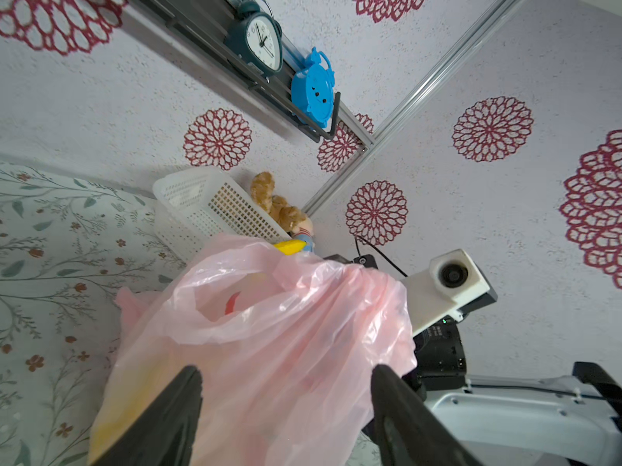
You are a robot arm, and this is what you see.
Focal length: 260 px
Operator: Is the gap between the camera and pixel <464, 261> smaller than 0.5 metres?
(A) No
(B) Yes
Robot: B
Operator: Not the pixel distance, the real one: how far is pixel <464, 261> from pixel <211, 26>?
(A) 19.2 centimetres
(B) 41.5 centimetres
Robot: B
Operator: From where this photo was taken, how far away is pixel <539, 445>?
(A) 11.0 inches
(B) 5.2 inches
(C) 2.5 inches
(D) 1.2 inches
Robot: A
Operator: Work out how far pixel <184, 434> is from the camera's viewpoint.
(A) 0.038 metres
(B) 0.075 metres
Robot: B
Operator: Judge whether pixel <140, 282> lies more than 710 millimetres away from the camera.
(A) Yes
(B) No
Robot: B
